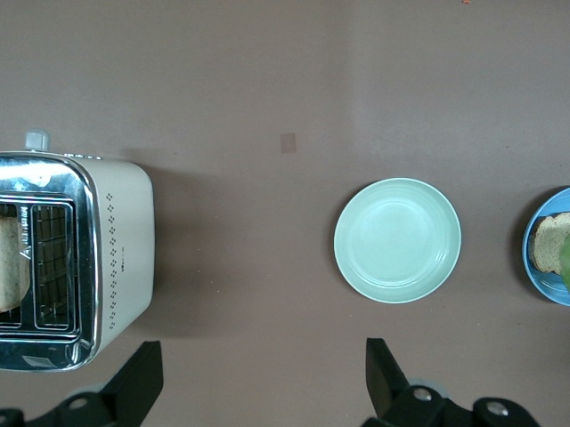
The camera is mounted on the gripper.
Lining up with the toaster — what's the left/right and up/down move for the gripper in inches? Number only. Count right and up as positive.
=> -8.4, 1.9
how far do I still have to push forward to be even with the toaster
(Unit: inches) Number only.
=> 8.1
